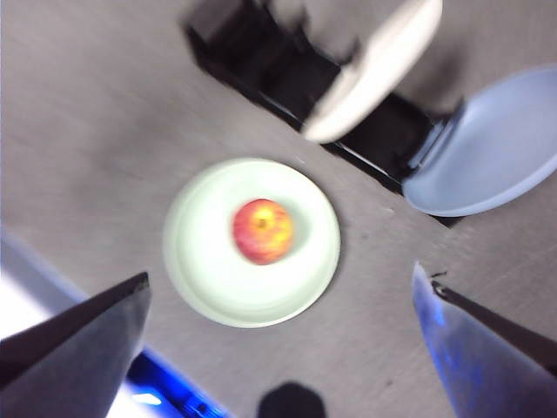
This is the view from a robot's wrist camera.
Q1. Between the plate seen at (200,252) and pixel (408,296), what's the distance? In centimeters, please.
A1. I get 24.9 cm.

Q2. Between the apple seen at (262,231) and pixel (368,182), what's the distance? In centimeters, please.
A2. I get 16.9 cm.

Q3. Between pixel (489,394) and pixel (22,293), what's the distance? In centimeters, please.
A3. I get 53.1 cm.

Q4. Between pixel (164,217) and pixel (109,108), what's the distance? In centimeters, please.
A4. I get 17.9 cm.

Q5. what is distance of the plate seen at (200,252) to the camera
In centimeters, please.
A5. 46.9 cm, roughly.

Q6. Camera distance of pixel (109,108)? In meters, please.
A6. It's 0.539 m away.

